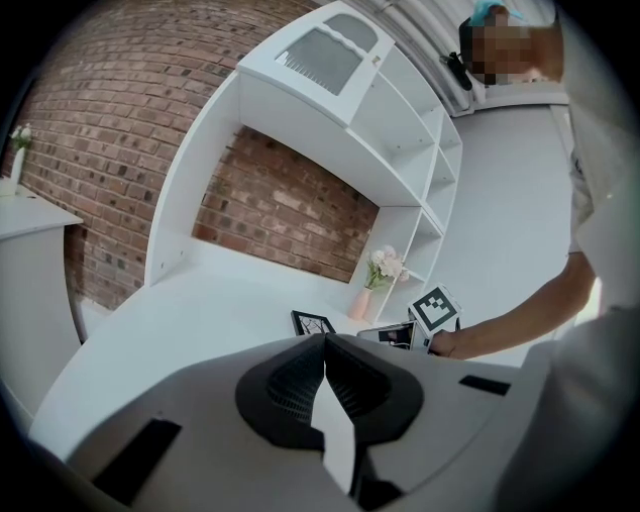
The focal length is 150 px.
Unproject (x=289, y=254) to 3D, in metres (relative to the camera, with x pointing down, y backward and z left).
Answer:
(-0.004, -0.654, 0.133)

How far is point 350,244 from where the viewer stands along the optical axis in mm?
779

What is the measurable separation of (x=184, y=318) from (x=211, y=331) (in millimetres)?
60

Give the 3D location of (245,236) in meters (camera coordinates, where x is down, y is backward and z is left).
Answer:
(-0.075, -0.559, 0.287)

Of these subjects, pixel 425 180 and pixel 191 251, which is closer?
pixel 191 251

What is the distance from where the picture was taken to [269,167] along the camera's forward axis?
0.524 meters

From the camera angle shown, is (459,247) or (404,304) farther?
(459,247)

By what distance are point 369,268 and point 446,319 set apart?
1.074 ft

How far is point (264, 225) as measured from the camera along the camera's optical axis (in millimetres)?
580

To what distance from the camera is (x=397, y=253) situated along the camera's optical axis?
0.548 metres

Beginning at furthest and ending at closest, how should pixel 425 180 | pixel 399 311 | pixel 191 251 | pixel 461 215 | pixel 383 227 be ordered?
pixel 461 215 → pixel 399 311 → pixel 383 227 → pixel 425 180 → pixel 191 251

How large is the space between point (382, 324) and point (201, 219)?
798mm

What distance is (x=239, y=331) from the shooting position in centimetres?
26.6

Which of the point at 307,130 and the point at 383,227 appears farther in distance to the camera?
the point at 383,227

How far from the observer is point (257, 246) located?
588 mm

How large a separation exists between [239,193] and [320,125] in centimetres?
36.5

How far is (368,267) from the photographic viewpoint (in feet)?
1.667

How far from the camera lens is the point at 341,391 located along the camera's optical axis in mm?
83

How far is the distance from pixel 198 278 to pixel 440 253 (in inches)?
50.14

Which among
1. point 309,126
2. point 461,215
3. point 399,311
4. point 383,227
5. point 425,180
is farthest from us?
point 461,215

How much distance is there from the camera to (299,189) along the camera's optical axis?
598 mm

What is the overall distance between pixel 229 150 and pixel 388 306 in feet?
3.336

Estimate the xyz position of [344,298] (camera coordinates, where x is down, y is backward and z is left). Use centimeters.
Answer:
(20.6, -72.3, -12.0)
